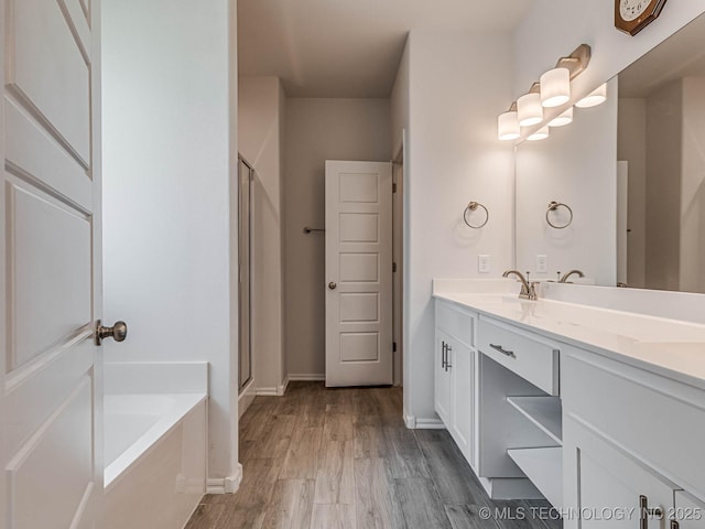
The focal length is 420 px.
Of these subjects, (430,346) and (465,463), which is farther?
(430,346)

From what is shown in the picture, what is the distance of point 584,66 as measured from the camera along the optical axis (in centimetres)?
200

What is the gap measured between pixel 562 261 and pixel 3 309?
223cm

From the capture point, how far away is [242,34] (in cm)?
285

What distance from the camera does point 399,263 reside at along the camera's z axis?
3740 mm

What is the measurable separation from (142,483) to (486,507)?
1.36 metres

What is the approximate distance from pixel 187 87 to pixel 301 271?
221 centimetres

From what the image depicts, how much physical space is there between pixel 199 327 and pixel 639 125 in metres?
2.01

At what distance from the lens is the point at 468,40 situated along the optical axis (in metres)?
2.74

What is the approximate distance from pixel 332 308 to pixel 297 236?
76 centimetres

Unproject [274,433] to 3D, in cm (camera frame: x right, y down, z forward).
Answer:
(-49, 106, 265)

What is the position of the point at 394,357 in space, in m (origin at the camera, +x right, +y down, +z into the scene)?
(0.38, 0.84, 3.78)

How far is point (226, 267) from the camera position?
1.93 metres

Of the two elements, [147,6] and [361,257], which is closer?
[147,6]

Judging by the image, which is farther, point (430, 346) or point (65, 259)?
point (430, 346)

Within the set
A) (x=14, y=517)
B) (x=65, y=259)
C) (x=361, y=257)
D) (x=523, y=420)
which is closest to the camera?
(x=14, y=517)

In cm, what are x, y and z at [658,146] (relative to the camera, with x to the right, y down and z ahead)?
(111, -43, 153)

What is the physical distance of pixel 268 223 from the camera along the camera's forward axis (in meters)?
3.48

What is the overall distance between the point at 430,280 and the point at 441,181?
25.5 inches

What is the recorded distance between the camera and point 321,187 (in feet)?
13.0

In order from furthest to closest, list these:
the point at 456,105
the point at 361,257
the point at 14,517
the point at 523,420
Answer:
1. the point at 361,257
2. the point at 456,105
3. the point at 523,420
4. the point at 14,517

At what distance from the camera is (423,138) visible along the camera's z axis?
2.73m

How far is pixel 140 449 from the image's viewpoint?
4.50 feet
